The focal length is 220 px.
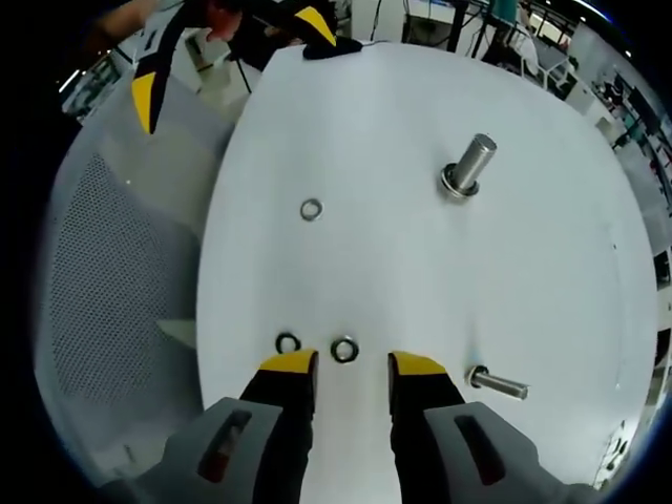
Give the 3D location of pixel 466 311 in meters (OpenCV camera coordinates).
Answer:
(0.091, 0.041, 0.145)

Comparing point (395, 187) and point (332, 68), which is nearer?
point (395, 187)

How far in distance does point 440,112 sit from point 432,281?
0.209 m

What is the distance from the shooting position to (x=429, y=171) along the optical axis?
18.3 cm

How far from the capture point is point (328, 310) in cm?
15.0

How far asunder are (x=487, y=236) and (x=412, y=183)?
81 millimetres

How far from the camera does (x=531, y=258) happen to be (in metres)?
0.154

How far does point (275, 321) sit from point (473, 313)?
0.146 meters

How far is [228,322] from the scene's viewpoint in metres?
0.148

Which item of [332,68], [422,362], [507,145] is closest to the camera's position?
[422,362]

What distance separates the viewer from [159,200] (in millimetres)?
145

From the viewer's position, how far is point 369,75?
241mm

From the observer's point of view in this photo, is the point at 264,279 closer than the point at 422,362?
No

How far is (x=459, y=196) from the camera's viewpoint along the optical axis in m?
0.160

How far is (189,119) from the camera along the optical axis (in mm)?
163

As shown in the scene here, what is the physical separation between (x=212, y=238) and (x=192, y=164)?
0.308 feet

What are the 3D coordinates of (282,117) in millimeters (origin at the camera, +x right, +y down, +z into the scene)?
(-70, -161, 214)
